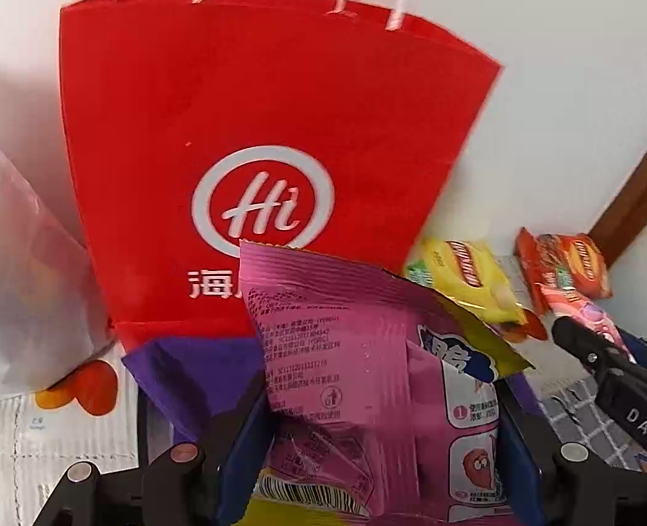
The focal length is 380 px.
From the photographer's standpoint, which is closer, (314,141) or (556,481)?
(556,481)

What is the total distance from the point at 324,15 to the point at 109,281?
0.674ft

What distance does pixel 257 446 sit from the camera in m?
0.087

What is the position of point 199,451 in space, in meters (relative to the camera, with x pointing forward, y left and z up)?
(0.074, 0.029, -0.041)

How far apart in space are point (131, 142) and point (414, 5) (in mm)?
230

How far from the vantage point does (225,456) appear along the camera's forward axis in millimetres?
73

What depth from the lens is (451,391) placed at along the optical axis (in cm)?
8.4

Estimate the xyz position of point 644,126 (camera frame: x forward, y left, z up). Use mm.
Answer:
(387, -460, 213)

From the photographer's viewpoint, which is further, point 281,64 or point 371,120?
point 371,120

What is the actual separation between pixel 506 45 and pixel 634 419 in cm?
32.4

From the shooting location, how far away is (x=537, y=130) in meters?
0.369

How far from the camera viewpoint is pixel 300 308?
0.329 ft

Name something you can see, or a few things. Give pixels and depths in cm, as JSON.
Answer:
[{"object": "pink snack pouch", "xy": [360, 383], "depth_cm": 8.8}]

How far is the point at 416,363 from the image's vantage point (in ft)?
0.287

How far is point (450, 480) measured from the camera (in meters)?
0.080

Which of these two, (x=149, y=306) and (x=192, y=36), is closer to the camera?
(x=192, y=36)

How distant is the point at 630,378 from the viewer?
12.2cm

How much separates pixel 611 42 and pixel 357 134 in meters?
0.355
